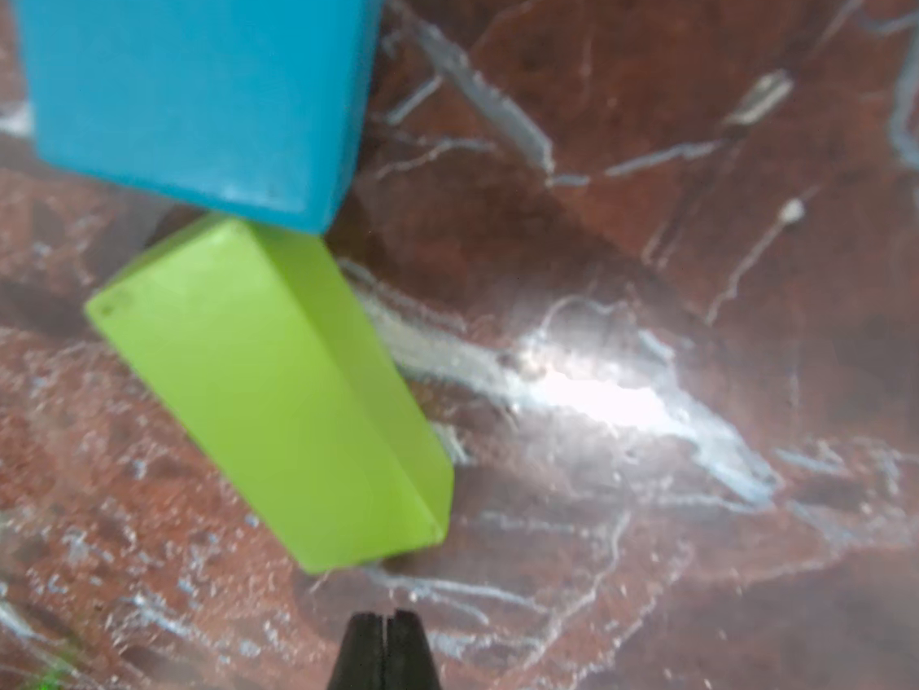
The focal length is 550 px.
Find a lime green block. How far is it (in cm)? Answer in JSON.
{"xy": [234, 321], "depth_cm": 6.2}
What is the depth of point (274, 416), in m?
0.07
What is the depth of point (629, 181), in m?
0.06
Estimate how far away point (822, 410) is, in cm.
7.3
